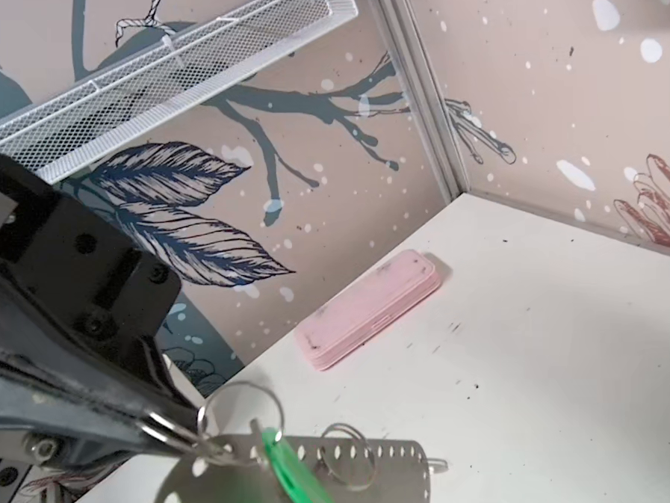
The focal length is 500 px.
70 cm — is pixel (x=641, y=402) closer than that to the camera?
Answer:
yes
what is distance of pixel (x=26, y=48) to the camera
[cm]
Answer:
It's about 65.5 cm away.
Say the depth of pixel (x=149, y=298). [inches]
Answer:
Looks like 8.0 in.
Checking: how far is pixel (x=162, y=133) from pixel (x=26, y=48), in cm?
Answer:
roughly 14.6 cm
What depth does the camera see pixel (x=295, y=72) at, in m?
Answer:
About 0.770 m.
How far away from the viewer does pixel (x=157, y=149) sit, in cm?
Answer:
The camera is 72.7 cm from pixel (x=157, y=149).
